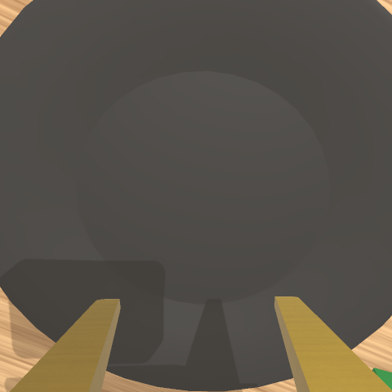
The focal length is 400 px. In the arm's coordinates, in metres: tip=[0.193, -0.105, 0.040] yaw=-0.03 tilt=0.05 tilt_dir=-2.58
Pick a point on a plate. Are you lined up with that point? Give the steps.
Plate: pixel (206, 175)
Spot straight below the gripper: (202, 199)
Error right in the image ≈ 0.002 m
Error up in the image ≈ 0.013 m
Image right, in the arm's axes = (cos(yaw), sin(yaw)) = (cos(-0.03), sin(-0.03)) = (1.000, -0.030)
Image up, in the arm's axes = (-sin(yaw), cos(yaw)) = (0.030, 1.000)
Move = error right × image right + error up × image up = 0.002 × (1.000, -0.030) + 0.013 × (0.030, 1.000) = (0.002, 0.013) m
New position = tip + move = (0.193, -0.105) + (0.002, 0.013) = (0.195, -0.092) m
Length of the move = √(0.002² + 0.013²) = 0.013 m
Lined up (within 0.02 m)? 0.013 < 0.02, so yes
